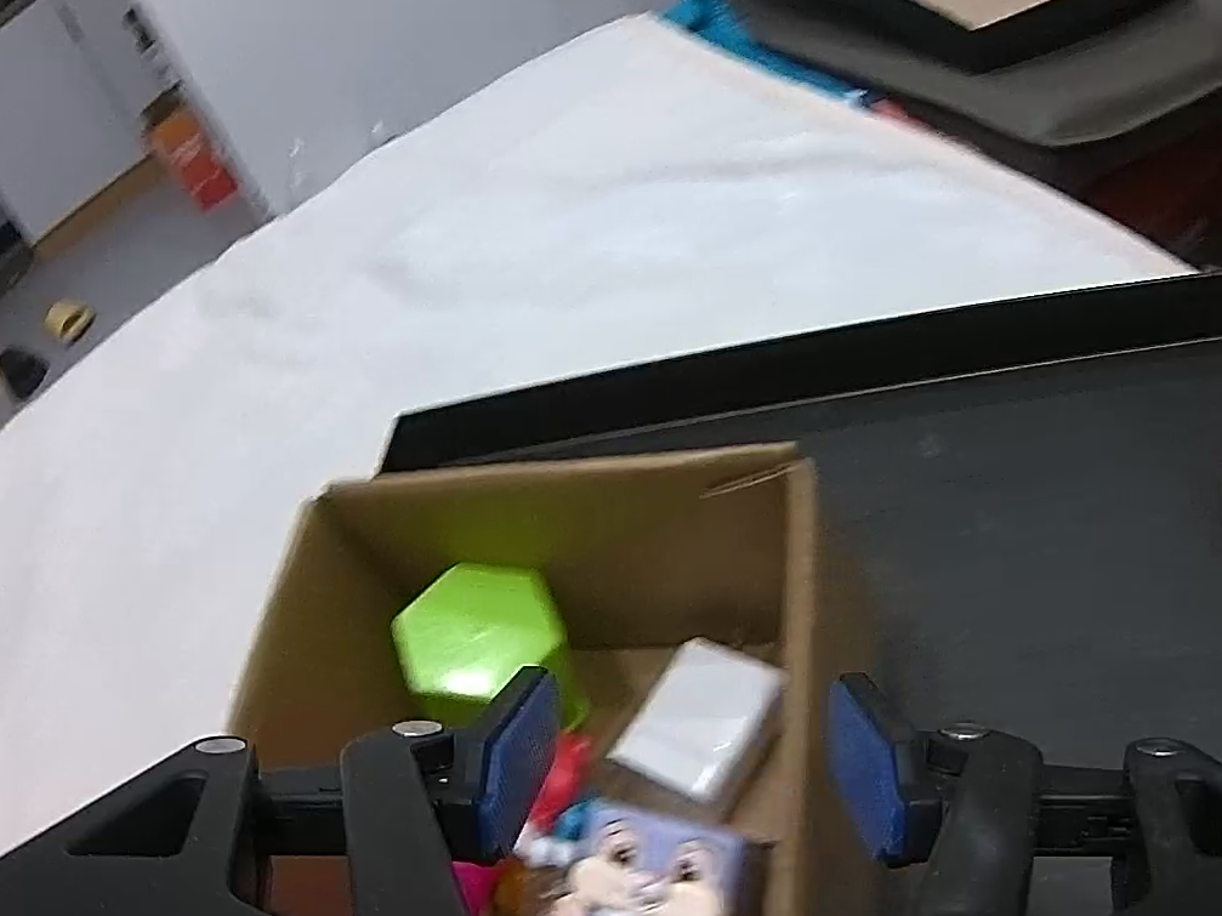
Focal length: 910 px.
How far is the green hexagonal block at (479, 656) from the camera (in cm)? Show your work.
Real size ≈ 5.1 cm
Endpoints: (406, 679), (565, 631)
Apparent size = √((565 − 406)² + (679 − 631)²) = 166 px
Depth = focal length × real size ÷ apparent size = 910 × 5.1 ÷ 166 = 28.0 cm
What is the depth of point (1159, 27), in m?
0.564
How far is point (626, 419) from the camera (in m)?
0.386
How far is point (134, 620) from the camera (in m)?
0.424
